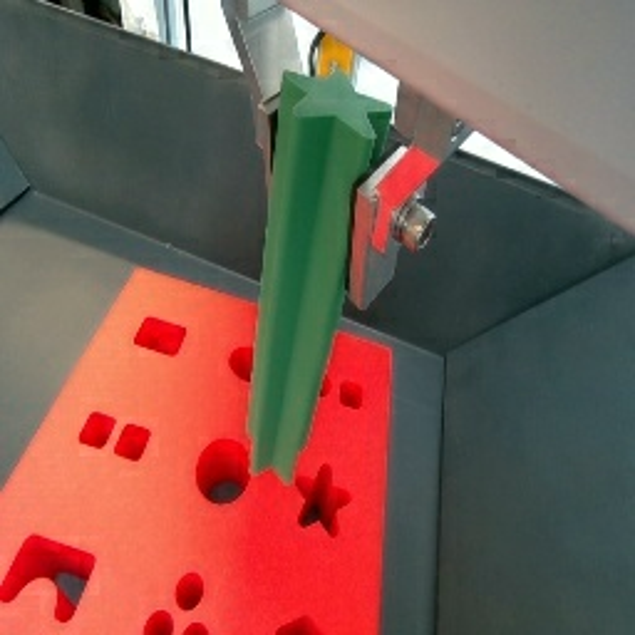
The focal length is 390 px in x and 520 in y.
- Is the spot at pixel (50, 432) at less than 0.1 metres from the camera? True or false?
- False.
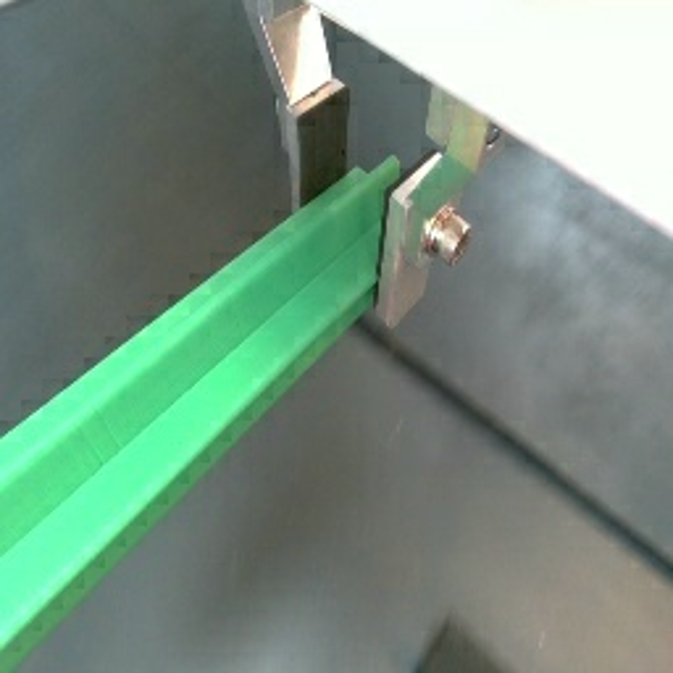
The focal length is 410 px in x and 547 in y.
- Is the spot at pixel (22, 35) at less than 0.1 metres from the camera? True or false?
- False.
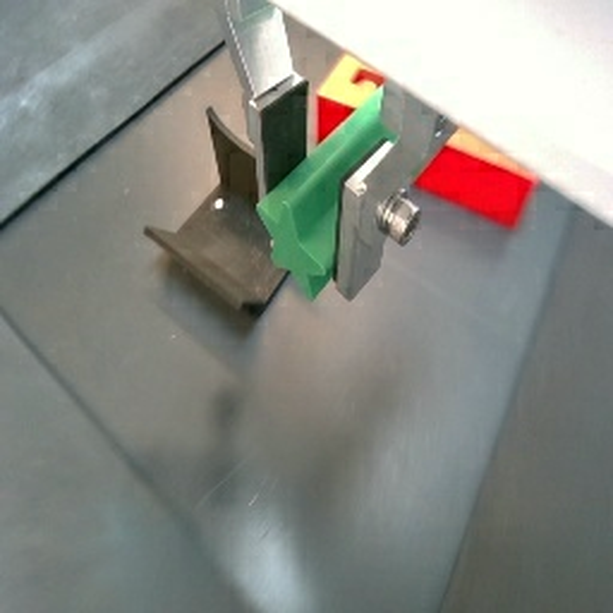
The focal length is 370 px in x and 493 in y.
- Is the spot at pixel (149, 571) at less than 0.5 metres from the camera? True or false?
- True.
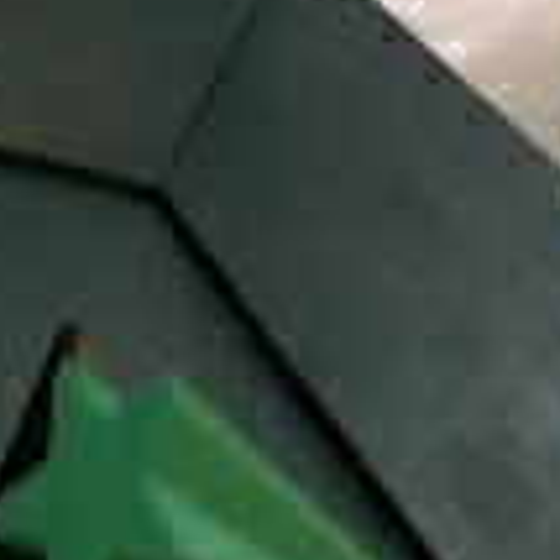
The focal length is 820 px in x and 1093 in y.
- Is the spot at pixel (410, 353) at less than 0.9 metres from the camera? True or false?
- True.
